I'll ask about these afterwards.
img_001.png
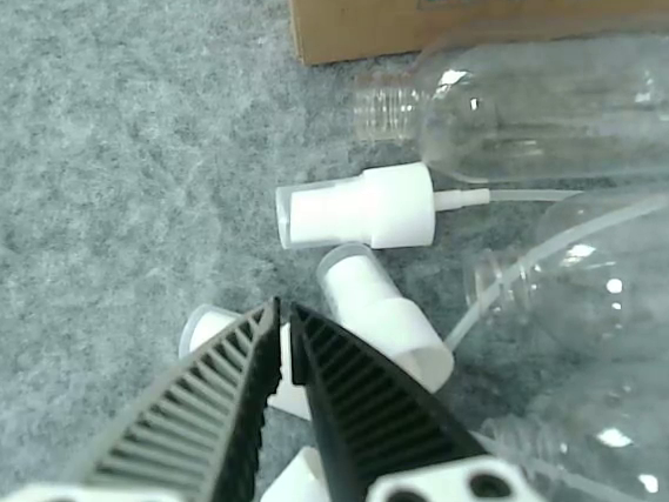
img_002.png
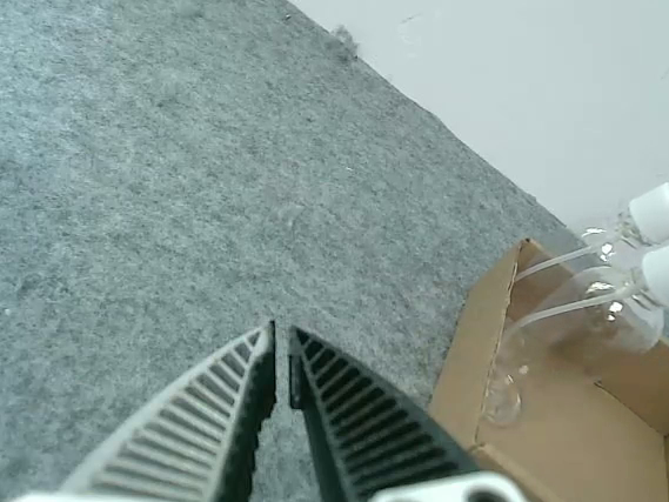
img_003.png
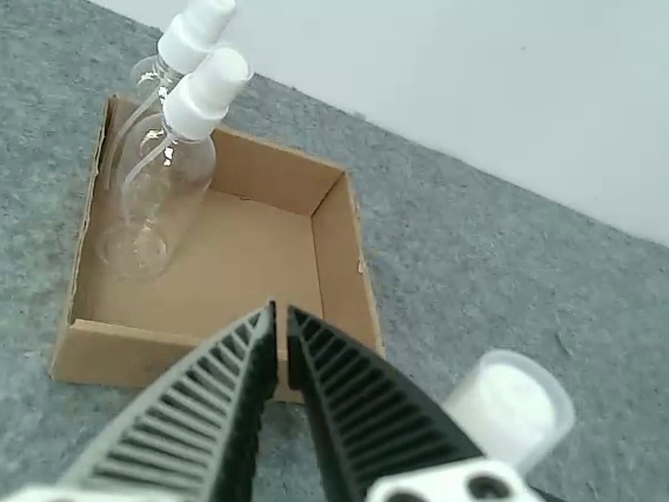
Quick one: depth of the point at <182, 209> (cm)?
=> around 33.9 centimeters
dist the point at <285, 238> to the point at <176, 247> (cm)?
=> around 10.1 centimeters
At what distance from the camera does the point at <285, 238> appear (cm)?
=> around 44.3 centimeters
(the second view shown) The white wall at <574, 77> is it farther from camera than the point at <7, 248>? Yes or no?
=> yes
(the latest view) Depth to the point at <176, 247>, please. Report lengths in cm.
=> around 36.9 centimeters
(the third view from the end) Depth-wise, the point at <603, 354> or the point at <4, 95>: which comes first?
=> the point at <603, 354>
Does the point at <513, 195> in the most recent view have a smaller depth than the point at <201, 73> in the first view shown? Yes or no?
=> no
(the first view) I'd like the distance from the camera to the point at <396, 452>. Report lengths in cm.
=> around 8.7 centimeters
